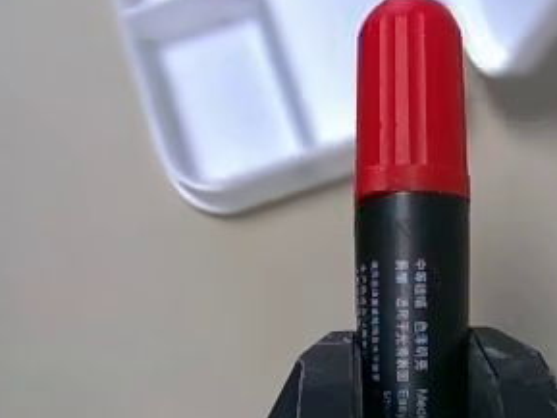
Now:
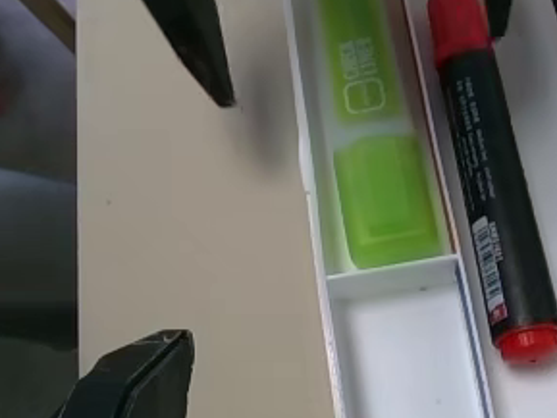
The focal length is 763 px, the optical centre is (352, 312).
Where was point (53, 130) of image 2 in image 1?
out of view
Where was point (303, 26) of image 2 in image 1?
out of view
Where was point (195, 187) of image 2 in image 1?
out of view
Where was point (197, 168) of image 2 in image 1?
out of view
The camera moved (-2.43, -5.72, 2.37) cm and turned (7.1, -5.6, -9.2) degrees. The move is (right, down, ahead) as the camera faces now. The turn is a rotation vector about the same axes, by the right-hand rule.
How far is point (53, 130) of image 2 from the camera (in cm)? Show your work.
Same point in image 1: out of view, so can't triangulate
Depth by eye ≈ 117.2 cm
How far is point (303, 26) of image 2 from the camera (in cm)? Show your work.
Same point in image 1: out of view, so can't triangulate
Depth by eye ≈ 25.0 cm
